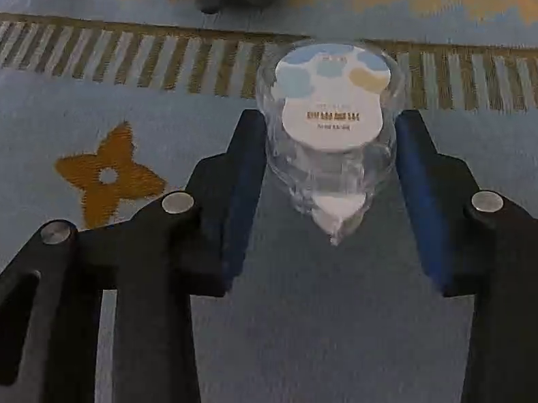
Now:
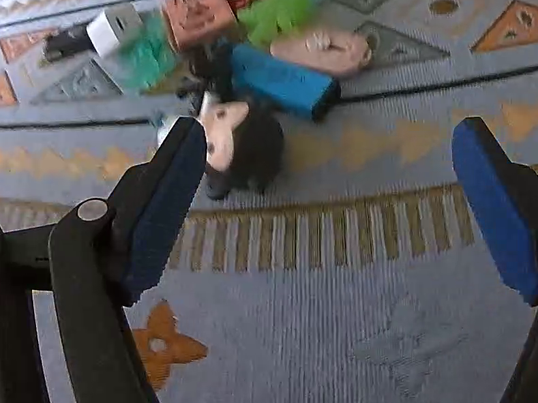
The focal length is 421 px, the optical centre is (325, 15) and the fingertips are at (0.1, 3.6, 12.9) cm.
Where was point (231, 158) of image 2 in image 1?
out of view
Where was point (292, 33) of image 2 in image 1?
out of view
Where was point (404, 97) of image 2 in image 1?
out of view
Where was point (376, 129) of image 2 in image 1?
out of view
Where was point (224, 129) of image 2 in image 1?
out of view
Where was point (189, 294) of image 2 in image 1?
[156, 117]
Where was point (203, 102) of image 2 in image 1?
out of view
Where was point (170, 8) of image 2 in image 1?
out of view
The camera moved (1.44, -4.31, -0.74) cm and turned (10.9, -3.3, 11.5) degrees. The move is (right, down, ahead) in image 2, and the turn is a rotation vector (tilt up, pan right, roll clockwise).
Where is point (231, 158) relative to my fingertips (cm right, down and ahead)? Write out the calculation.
In image 1: out of view, so can't triangulate
Estimated depth ≈ 16.2 cm
Right of the camera ≈ -3.8 cm
Down from the camera ≈ 5.9 cm
From the fingertips = (right, down, depth) − fingertips = (-3.8, 5.9, 16.2) − (0.1, 3.6, 12.9) = (-3.9, 2.3, 3.3) cm
Between the fingers? no
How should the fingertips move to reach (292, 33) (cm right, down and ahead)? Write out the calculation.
In image 1: out of view, so can't triangulate
Estimated depth ≈ 24.3 cm
Right of the camera = (x − centre x) × depth / focal length = (292 − 325) × 24.3 / 421 = -1.9 cm
Down from the camera = (y − centre y) × depth / focal length = (33 − 15) × 24.3 / 421 = 1.0 cm
From the fingertips = (right, down, depth) − fingertips = (-1.9, 1.0, 24.3) − (0.1, 3.6, 12.9) = (-2.0, -2.6, 11.4) cm
Between the fingers? no
